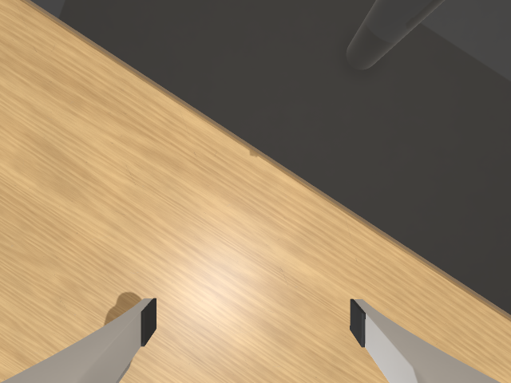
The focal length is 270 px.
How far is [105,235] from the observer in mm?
281

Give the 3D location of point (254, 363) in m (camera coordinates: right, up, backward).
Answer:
(-0.001, -0.182, -0.287)

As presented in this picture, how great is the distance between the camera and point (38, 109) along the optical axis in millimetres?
264

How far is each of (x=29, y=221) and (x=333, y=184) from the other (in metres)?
0.740

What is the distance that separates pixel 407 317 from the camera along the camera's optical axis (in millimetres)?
254

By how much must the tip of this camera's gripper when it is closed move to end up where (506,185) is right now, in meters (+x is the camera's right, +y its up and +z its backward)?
(0.725, 0.084, -0.633)

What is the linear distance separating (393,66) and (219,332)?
0.811 metres

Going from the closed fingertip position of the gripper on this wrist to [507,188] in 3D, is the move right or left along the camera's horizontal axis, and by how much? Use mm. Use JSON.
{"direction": "right", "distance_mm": 728}

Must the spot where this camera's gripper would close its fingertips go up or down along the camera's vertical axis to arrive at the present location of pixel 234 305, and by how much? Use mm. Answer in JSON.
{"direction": "down", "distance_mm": 50}

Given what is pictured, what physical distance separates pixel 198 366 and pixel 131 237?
0.160 m

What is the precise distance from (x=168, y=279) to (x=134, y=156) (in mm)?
129

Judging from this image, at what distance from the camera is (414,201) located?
32.42 inches

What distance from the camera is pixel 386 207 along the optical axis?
838 millimetres

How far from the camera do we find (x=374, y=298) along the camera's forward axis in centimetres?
25.5

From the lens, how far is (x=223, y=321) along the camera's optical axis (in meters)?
0.282

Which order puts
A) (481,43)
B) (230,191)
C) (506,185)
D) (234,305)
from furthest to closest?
(506,185) → (481,43) → (234,305) → (230,191)

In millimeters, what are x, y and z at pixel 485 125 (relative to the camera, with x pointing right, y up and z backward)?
(644, 186, -757)

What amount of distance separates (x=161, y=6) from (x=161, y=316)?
2.903 ft

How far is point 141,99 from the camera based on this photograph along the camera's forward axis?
0.248 m

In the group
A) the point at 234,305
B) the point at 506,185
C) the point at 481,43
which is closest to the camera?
the point at 234,305

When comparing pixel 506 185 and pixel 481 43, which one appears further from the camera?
pixel 506 185

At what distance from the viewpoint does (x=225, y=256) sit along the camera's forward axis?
267 millimetres

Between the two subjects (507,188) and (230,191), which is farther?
(507,188)

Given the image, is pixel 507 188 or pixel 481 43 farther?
pixel 507 188

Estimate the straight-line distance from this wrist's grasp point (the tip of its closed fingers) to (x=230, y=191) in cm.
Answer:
12.7

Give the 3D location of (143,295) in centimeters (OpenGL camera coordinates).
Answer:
(-11.9, -11.1, -28.9)

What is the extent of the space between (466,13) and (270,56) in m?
0.525
